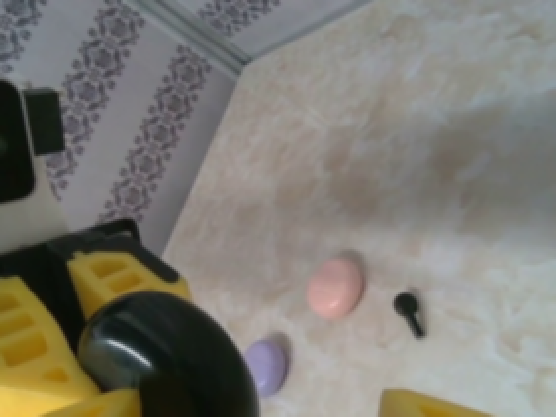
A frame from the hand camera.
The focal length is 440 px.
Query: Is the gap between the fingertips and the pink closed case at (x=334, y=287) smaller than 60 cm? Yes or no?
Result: yes
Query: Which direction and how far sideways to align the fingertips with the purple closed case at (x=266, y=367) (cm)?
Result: Just about 0.5 cm to the right.
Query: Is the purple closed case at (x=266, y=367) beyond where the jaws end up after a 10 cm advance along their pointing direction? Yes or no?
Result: yes
